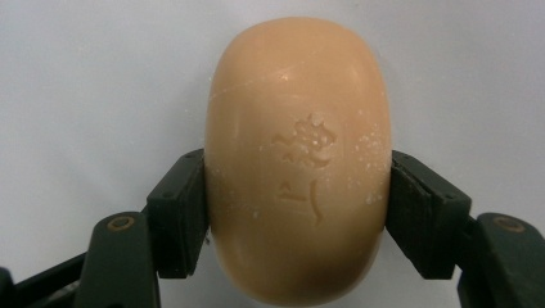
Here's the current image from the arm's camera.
How far from the camera would you say the spot at (478, 244) is?
A. 0.09 m
B. 0.03 m
C. 0.04 m
D. 0.06 m
D. 0.06 m
camera to the spot at (467, 284) distance pls
A. 0.03 m
B. 0.07 m
B. 0.07 m
distance from camera to the spot at (292, 216)?
A. 0.08 m
B. 0.04 m
A. 0.08 m
The spot at (233, 275) is how far from the camera?
A. 0.08 m
B. 0.18 m
A. 0.08 m
What's nearer the camera in this picture, the spot at (265, 136) or the spot at (496, 27)?
A. the spot at (265, 136)
B. the spot at (496, 27)
A. the spot at (265, 136)
What's the distance to the spot at (241, 247) from the camera position?
A. 0.05 m
B. 0.08 m
B. 0.08 m
